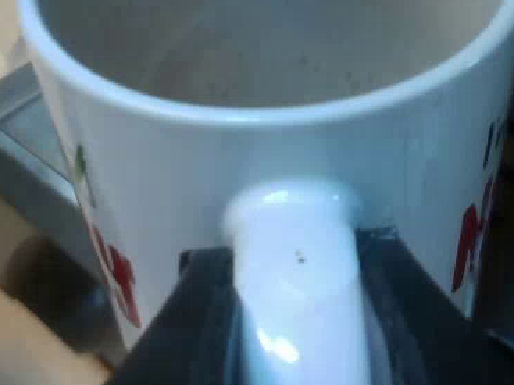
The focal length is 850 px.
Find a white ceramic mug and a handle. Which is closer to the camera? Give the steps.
White ceramic mug: at (271, 32), depth ≈ 18.9 cm
Handle: at (304, 373), depth ≈ 9.4 cm
Depths: 9.4 < 18.9
Closer to the camera: handle
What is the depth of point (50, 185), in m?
0.234
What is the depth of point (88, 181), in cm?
14.0
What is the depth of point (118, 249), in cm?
14.6
